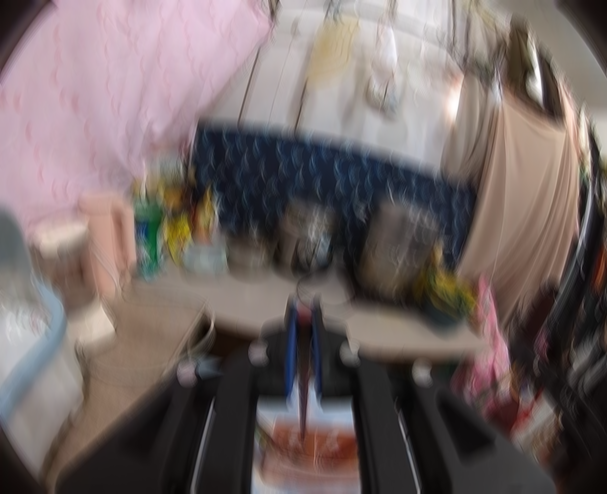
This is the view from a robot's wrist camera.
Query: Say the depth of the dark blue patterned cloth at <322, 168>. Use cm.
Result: 98.2 cm.
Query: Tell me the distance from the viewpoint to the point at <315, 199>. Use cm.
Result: 102.4 cm.
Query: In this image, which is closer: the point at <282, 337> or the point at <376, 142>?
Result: The point at <282, 337>.
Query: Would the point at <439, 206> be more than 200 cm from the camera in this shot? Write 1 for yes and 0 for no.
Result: 0
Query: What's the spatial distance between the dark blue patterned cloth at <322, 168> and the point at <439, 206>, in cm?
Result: 61.6 cm.
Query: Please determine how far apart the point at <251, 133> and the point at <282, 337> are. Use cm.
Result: 102.6 cm.
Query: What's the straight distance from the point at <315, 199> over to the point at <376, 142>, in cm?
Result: 43.7 cm.
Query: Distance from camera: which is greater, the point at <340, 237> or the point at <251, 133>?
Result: The point at <340, 237>.
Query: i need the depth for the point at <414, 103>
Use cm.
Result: 95.8 cm.
